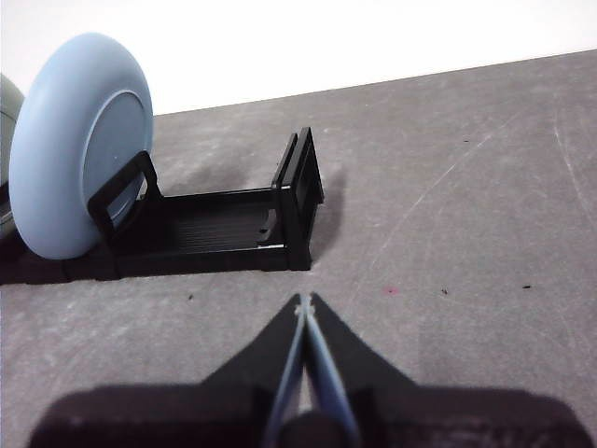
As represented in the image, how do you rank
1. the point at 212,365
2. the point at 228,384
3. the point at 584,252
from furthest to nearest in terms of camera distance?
the point at 584,252 → the point at 212,365 → the point at 228,384

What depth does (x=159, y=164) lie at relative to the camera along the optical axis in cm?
60.1

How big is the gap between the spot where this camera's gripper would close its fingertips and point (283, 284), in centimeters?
20.3

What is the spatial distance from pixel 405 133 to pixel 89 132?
0.366 m

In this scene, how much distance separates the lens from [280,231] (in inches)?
13.26

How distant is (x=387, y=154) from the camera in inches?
19.39

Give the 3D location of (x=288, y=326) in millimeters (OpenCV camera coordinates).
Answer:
(-4, 26, 104)

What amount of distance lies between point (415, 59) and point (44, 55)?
681 millimetres

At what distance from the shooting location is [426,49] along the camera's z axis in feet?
2.329

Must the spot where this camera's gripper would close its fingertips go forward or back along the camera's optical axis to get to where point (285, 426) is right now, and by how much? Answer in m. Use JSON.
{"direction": "back", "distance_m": 0.041}

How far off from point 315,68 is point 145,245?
483 millimetres

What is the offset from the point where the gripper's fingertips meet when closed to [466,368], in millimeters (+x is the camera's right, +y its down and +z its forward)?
(92, 57, 108)

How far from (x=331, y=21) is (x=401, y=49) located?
0.418 ft

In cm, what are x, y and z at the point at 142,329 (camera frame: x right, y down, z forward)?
(-12.4, 8.0, 31.9)

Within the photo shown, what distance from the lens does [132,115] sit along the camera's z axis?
38.3 centimetres

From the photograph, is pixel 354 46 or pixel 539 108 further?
pixel 354 46

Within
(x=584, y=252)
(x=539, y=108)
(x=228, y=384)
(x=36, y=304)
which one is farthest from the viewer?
(x=539, y=108)

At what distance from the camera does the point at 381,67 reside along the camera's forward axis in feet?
2.410

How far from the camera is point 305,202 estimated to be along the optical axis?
0.364 m

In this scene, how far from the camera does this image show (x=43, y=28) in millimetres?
761

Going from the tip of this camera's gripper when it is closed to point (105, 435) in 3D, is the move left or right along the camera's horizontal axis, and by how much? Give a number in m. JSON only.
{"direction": "left", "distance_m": 0.025}

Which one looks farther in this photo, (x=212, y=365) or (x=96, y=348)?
(x=96, y=348)

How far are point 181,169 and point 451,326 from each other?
0.423 metres

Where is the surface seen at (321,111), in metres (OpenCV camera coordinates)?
(0.024, -0.176, 0.665)

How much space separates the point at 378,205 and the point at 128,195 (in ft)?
0.792

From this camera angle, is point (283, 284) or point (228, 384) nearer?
point (228, 384)

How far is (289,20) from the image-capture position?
711 millimetres
